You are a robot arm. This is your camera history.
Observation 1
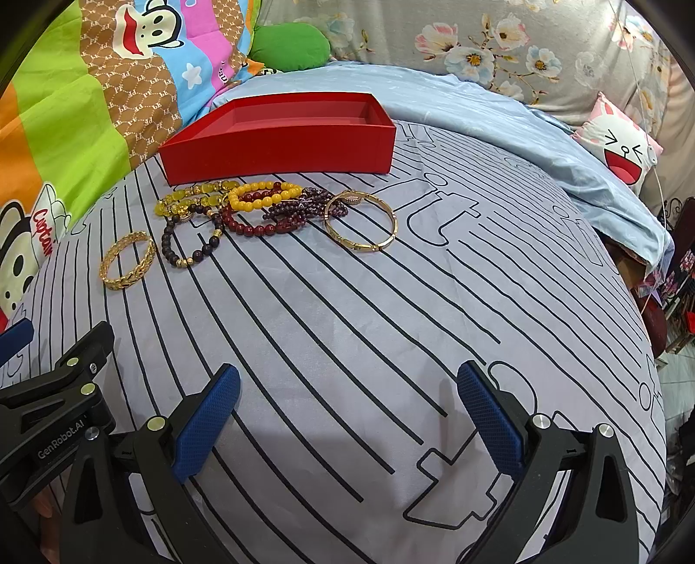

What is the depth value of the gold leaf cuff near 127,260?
16.3 cm.
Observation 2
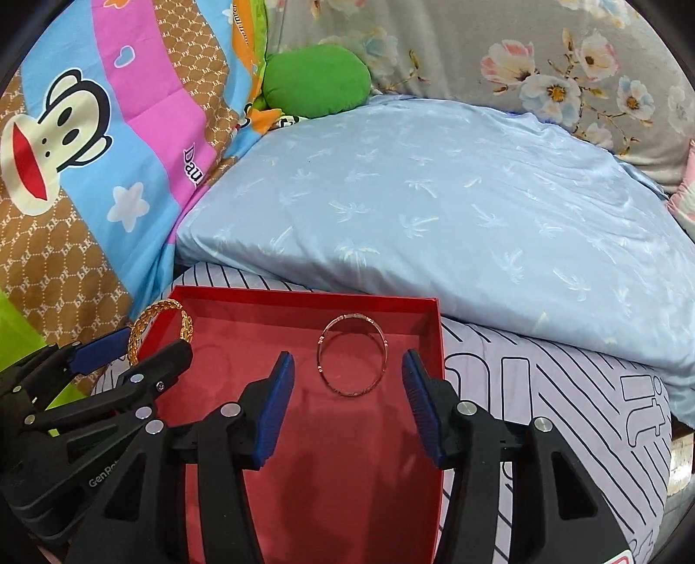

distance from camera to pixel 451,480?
14.1 cm.
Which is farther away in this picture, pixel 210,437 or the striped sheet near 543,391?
The striped sheet near 543,391.
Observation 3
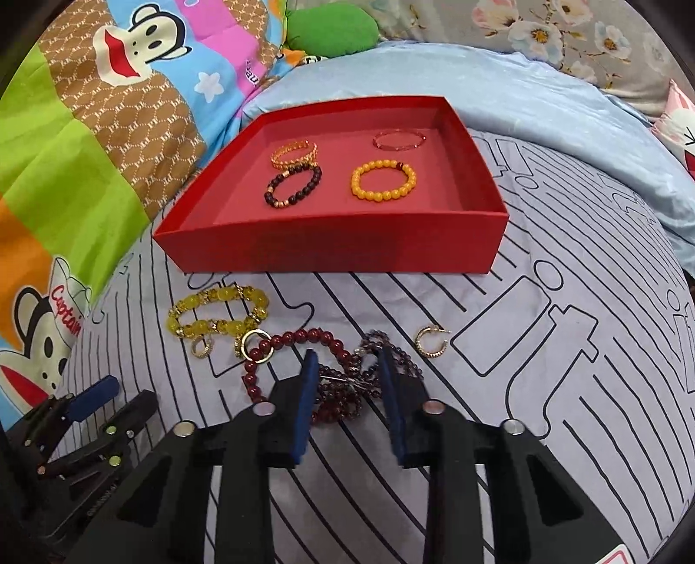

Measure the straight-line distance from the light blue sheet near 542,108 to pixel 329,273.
43.5 cm.
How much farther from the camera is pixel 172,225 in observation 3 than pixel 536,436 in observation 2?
13.0 cm.
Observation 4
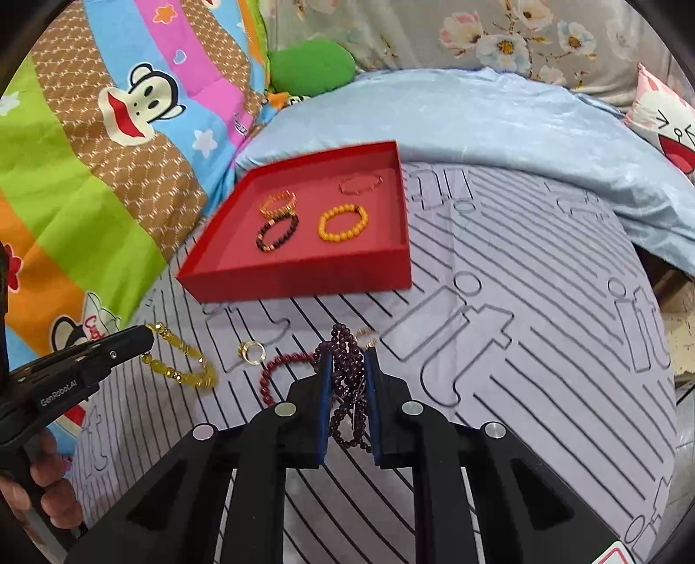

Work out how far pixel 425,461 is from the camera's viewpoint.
5.4 cm.
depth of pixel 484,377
16.9 cm.
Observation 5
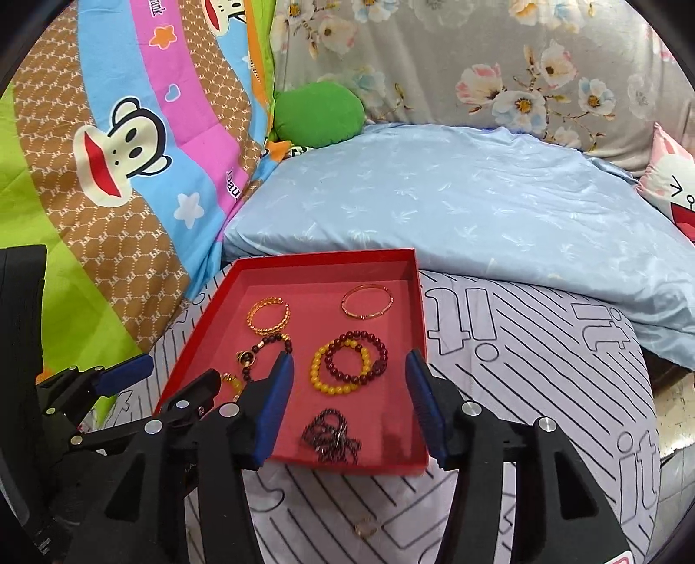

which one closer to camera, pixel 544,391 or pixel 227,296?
Pixel 544,391.
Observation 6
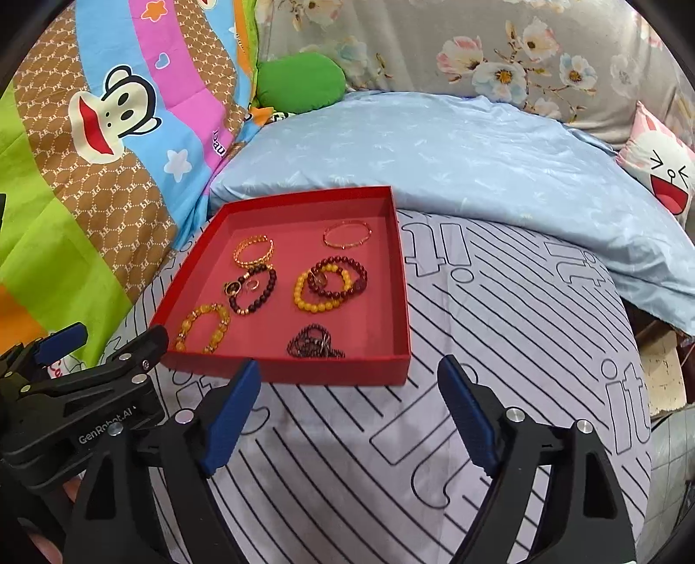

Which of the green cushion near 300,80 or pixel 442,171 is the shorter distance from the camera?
Pixel 442,171.
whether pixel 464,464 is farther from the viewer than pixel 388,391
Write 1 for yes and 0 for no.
0
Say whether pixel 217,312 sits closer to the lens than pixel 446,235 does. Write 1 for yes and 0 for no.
1
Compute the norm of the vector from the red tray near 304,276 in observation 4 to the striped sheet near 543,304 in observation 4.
21.0 cm.
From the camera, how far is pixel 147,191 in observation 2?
26.4 cm.
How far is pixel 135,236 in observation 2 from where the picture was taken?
25.9 cm.
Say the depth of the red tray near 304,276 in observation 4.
22.6 cm.
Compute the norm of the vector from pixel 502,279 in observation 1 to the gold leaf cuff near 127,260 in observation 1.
28.9 cm.
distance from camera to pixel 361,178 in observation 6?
37.3 cm.
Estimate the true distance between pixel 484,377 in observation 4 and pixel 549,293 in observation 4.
10.5 cm.
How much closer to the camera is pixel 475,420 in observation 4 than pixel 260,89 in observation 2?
40.8 cm.
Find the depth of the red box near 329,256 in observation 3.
16.2 cm.
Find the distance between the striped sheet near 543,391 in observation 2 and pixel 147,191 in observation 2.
48.8 cm.
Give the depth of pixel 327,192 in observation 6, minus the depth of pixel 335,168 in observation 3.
8.0 cm.
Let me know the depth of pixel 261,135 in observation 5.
59.2 cm.
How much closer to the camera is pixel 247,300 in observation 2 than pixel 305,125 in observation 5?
55.0 cm.
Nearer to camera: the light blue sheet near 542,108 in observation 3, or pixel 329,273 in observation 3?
Pixel 329,273 in observation 3.
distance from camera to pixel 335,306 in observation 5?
32.6 cm.
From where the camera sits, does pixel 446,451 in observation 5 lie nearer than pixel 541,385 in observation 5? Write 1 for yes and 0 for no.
1
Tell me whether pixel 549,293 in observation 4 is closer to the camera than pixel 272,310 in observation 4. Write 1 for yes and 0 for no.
1
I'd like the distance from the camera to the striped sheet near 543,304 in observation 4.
18.8 cm.
